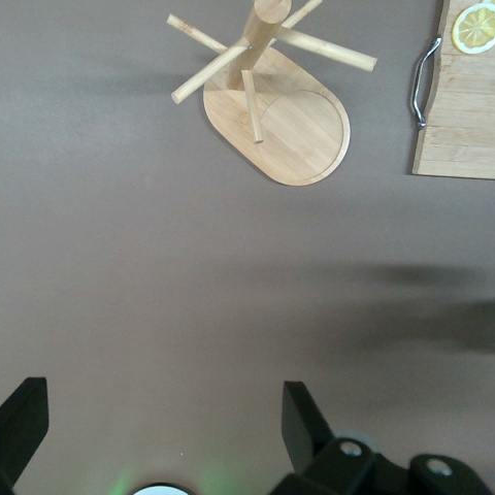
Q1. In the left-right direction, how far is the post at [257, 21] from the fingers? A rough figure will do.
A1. Right by 55 mm.

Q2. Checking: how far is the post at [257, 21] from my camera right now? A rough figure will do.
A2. 270 mm.

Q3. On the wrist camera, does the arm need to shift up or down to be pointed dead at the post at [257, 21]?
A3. Up.

